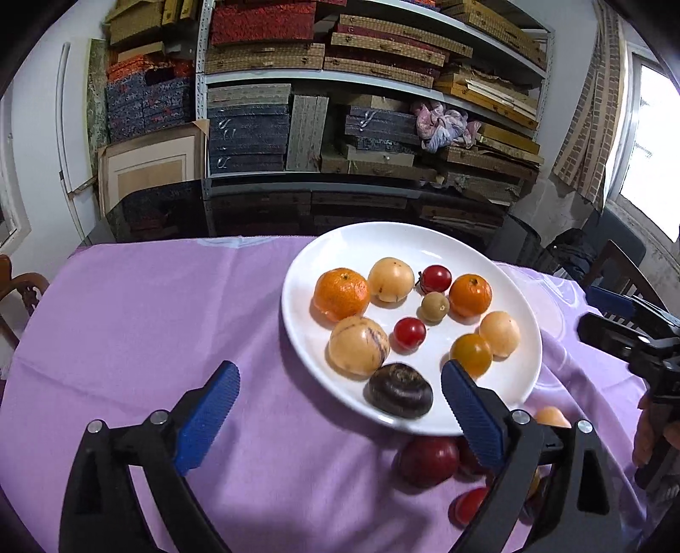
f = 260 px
- larger camera distance point 307,451 or point 381,102: point 381,102
- point 122,263/point 542,283 farther from lens: point 542,283
- straight-line distance point 276,138 to point 307,451 (cm): 126.9
- point 276,138 range from camera (cm): 107.0
- camera-to-point 450,145 distance (cm): 107.2
- distance camera to point 516,162 (cm): 114.7
- point 516,162–point 122,263 distance (cm): 174.0
